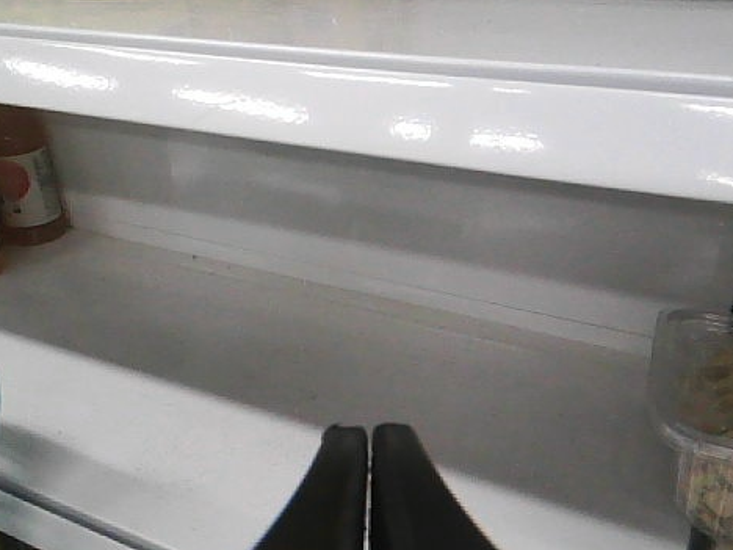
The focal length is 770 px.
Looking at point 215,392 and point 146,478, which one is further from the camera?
point 215,392

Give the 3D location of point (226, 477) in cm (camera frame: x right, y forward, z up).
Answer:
(-9.5, 52.5, -13.8)

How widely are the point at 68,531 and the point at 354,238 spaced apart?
0.37m

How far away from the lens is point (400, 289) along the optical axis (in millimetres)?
737

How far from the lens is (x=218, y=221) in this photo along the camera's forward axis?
82.4 cm

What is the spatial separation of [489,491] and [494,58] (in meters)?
0.33

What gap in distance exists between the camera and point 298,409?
593mm

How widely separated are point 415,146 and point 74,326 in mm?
552

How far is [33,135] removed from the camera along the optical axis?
0.87 meters

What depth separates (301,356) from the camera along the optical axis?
0.66 meters

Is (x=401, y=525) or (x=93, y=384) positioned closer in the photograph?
(x=401, y=525)

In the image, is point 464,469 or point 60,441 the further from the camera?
point 60,441

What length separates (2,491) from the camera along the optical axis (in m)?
0.52

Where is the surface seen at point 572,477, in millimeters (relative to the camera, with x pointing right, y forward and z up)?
(137, 513, -135)

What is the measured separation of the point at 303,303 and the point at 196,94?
1.508ft

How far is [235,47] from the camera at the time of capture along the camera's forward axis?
0.29m

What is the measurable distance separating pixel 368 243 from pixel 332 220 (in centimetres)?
4.3

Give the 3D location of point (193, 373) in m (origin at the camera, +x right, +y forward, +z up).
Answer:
(-0.144, 0.643, -0.083)

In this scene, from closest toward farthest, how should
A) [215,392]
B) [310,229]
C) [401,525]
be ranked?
[401,525]
[215,392]
[310,229]

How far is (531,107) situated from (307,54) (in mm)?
88

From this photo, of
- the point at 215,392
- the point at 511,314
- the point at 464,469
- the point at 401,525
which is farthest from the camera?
the point at 511,314

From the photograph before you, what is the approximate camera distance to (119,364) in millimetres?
662

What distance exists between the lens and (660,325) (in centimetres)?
52.1
